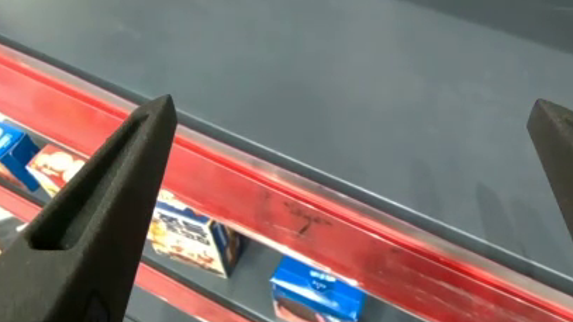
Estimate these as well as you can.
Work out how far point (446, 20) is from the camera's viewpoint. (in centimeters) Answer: Around 29.6 centimeters
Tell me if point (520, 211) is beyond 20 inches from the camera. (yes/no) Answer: No
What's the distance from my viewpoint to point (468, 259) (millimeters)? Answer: Around 219 millimeters
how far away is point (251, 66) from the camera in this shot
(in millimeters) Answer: Around 275 millimeters
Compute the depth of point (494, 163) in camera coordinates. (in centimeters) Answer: Around 24.1 centimeters
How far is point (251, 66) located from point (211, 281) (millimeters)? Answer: Around 399 millimeters
